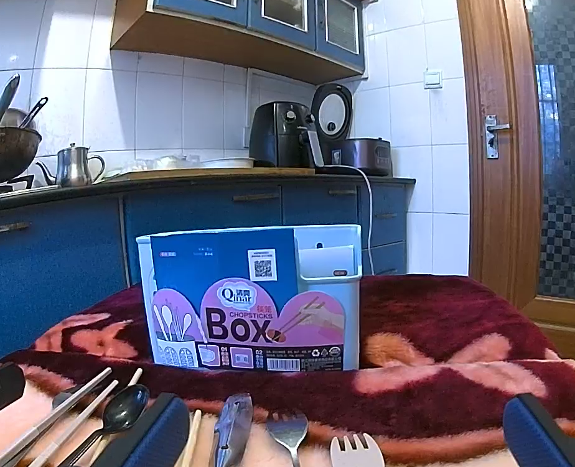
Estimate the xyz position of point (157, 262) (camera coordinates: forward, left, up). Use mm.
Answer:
(302, 108, -21)

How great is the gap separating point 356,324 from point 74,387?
0.24m

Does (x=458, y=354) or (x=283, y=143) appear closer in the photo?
(x=458, y=354)

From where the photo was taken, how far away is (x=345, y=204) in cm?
129.7

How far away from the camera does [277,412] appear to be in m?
0.23

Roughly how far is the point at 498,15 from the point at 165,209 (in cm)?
146.2

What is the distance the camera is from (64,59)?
1.03m

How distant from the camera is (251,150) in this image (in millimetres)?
1450

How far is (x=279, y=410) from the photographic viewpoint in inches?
9.03

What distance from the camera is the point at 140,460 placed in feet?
0.24

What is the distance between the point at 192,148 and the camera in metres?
1.43

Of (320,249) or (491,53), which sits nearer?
(320,249)

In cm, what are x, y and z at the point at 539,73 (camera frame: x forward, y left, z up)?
(115.8, -93.5, 67.0)

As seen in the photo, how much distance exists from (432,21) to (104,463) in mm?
1844

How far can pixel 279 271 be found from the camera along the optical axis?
0.918ft

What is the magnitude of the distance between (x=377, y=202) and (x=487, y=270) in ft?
1.74

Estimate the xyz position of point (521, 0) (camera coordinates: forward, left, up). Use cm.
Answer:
(114.4, -89.3, 101.7)

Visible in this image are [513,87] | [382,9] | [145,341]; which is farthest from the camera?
[382,9]

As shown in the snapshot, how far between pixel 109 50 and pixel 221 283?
125.5 cm

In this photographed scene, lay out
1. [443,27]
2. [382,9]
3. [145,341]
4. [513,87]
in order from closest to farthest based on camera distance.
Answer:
[145,341] → [513,87] → [443,27] → [382,9]

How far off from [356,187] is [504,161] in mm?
606

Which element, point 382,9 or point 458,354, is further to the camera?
point 382,9

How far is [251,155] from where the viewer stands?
144.9 centimetres
